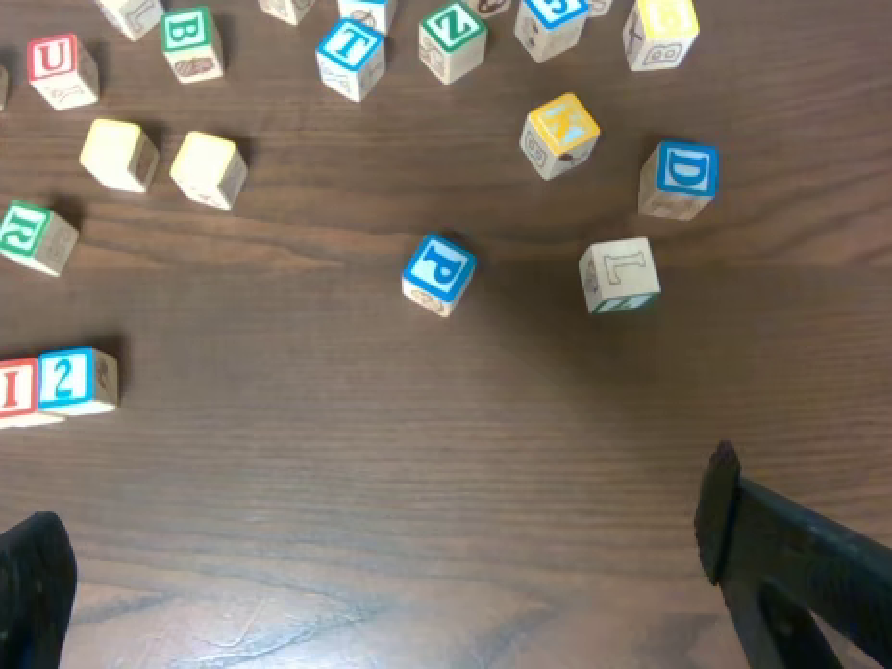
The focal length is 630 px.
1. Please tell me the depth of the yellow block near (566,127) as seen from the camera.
I'd say 34.1 cm.
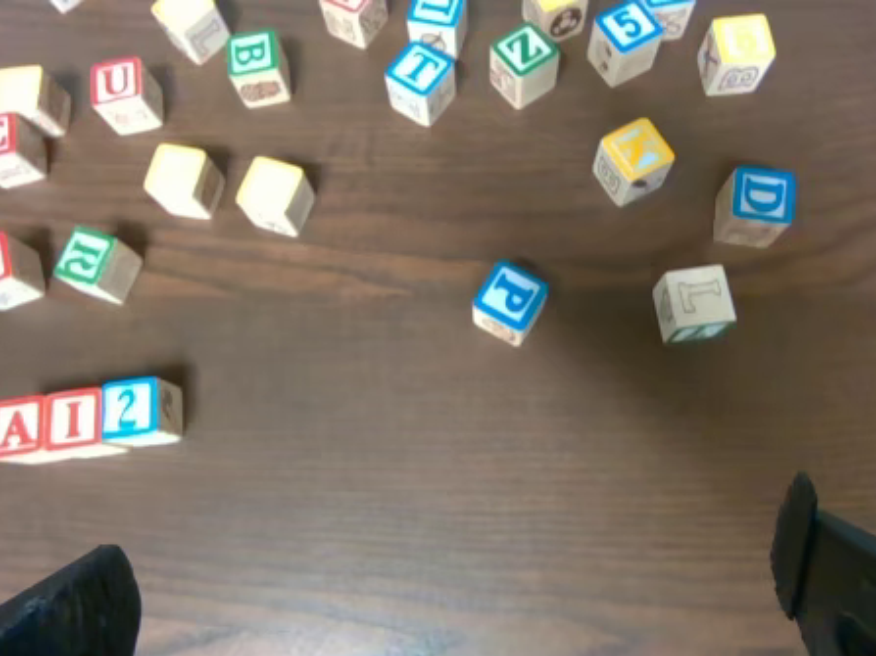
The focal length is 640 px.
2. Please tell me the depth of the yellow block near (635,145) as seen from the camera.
I'd say 34.2 cm.
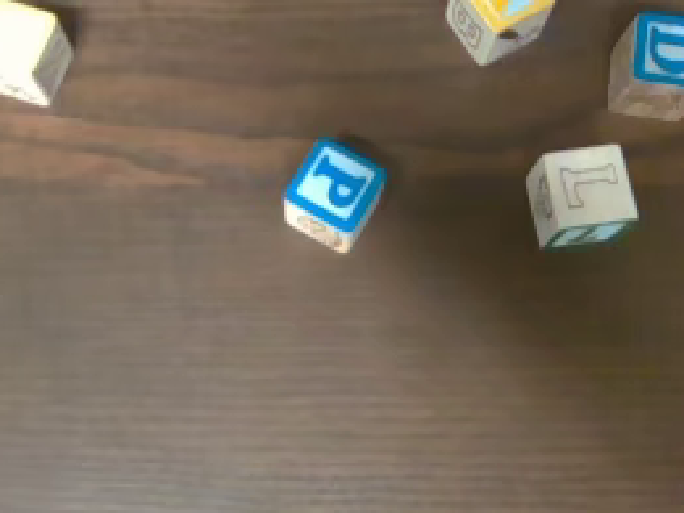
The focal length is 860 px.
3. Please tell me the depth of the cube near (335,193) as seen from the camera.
I'd say 32.5 cm.
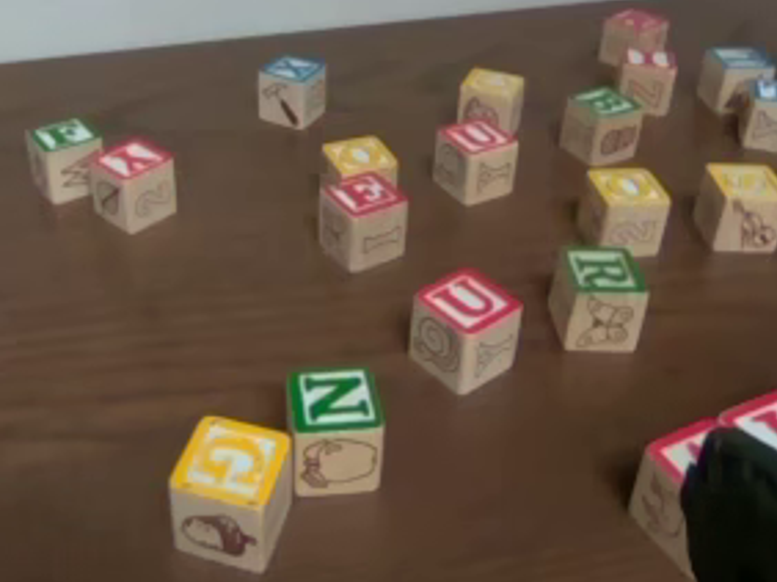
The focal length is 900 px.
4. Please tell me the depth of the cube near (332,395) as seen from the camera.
I'd say 29.5 cm.
